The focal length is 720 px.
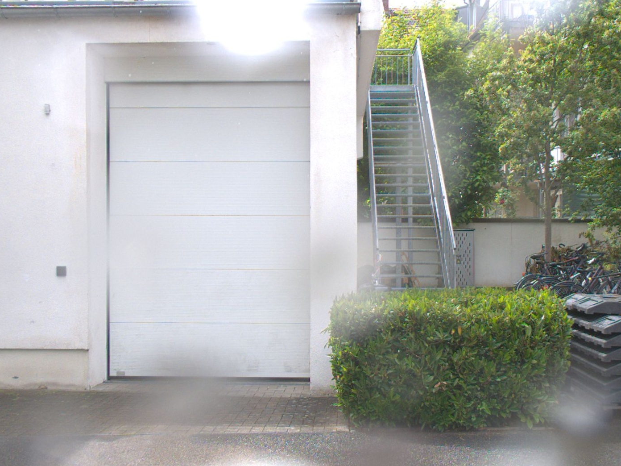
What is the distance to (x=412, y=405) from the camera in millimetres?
5702

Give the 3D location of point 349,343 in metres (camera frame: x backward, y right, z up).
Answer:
(-5.89, 0.32, -0.87)

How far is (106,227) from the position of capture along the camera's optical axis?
335 inches

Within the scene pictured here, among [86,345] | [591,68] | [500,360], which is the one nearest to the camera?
[500,360]

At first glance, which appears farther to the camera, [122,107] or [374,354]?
[122,107]

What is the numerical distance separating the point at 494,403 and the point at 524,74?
29.3ft

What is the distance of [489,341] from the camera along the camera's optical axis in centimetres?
579

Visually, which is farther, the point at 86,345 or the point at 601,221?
the point at 601,221

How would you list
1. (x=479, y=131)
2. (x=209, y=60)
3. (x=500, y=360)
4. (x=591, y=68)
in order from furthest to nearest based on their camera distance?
(x=479, y=131) > (x=591, y=68) > (x=209, y=60) > (x=500, y=360)

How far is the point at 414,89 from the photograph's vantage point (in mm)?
15932

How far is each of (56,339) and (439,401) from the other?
435 cm

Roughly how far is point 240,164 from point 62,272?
2.31 meters

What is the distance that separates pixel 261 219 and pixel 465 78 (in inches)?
497

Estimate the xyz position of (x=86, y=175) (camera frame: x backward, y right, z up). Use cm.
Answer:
(-788, -243, 60)

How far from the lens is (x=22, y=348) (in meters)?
7.91

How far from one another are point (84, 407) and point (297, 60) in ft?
14.6

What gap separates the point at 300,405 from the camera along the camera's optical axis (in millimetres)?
8157

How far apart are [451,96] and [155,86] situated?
11940 mm

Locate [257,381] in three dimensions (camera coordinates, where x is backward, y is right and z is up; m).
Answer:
(-8.49, -0.63, -1.67)

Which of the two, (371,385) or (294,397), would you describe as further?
(294,397)

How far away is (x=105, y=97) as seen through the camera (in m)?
8.51

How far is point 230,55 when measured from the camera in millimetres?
8374

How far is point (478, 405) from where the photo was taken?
5703 mm
